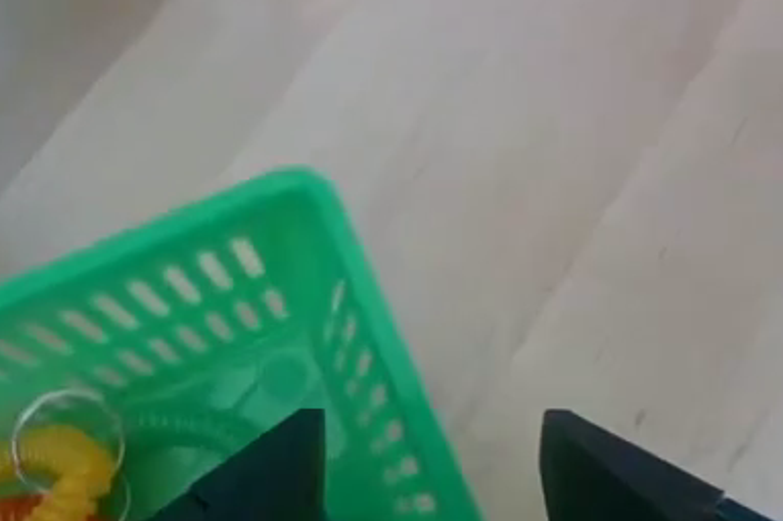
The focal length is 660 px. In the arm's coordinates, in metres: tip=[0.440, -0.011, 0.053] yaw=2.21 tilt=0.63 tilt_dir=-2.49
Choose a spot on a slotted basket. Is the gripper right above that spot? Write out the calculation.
Slotted basket: pixel (211, 317)
Where the gripper would land: (415, 463)
Gap right in the picture ≈ -0.048 m
Gap up in the picture ≈ 0.033 m
Picture right, in the arm's axes = (cos(yaw), sin(yaw)) = (cos(2.21), sin(2.21)) = (-0.597, 0.803)
Picture up, in the arm's axes = (-sin(yaw), cos(yaw)) = (-0.803, -0.597)
Move = gap right · picture right + gap up · picture up = -0.048 · (-0.597, 0.803) + 0.033 · (-0.803, -0.597) = (0.002, -0.058) m
Goal = tip + move = (0.440, -0.011) + (0.002, -0.058) = (0.442, -0.069) m
Length of the move = √(0.002² + (-0.058)²) = 0.058 m
Lined up (within 0.02 m)? 0.058 ≥ 0.02, so no
